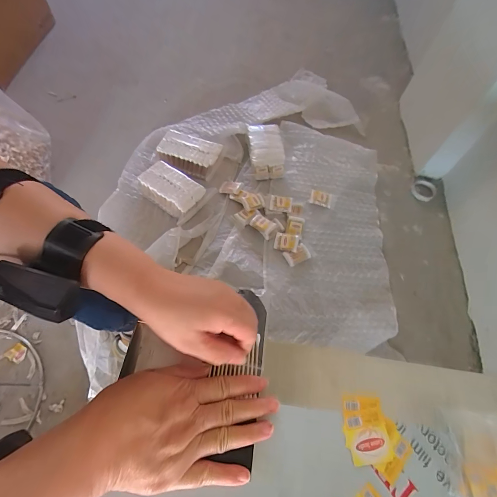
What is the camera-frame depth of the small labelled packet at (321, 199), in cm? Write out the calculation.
Edges: (310, 195), (331, 201)
Real size across the line of sight ≈ 7.9 cm
Apparent size = √((331 - 310)² + (201 - 195)²) = 22 px
Focal length ≈ 280 px
Depth = focal length · real size / apparent size = 280 · 7.9 / 22 = 100.5 cm
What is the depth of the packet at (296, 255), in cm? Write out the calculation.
Edges: (286, 261), (308, 249)
Real size across the line of sight ≈ 7.9 cm
Apparent size = √((308 - 286)² + (261 - 249)²) = 25 px
Depth = focal length · real size / apparent size = 280 · 7.9 / 25 = 88.5 cm
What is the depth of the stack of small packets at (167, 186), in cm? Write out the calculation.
Edges: (145, 170), (194, 206)
Real size across the line of sight ≈ 20.0 cm
Apparent size = √((194 - 145)² + (206 - 170)²) = 61 px
Depth = focal length · real size / apparent size = 280 · 20.0 / 61 = 91.8 cm
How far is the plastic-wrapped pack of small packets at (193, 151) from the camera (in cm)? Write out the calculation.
Edges: (157, 146), (218, 164)
Real size across the line of sight ≈ 22.9 cm
Apparent size = √((218 - 157)² + (164 - 146)²) = 64 px
Depth = focal length · real size / apparent size = 280 · 22.9 / 64 = 100.2 cm
